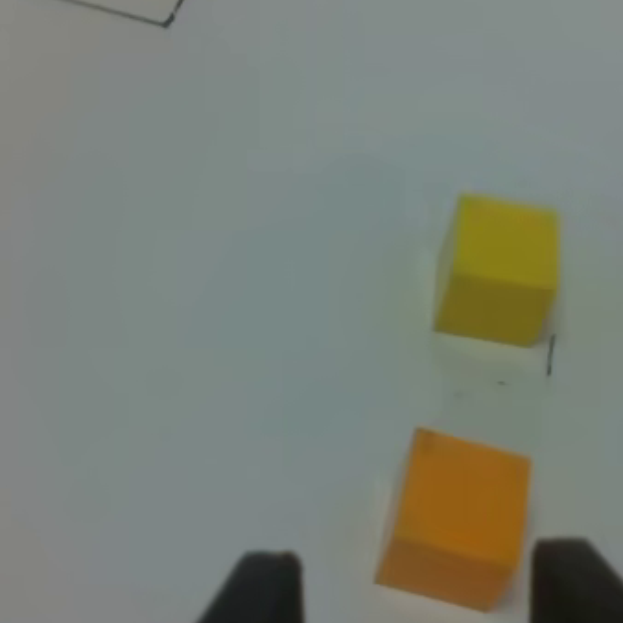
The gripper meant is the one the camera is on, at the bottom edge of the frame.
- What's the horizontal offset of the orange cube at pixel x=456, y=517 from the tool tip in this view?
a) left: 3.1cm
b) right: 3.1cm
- b)
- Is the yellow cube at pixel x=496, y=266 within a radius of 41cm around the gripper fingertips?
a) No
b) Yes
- b)
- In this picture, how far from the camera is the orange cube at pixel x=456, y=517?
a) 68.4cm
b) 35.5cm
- b)
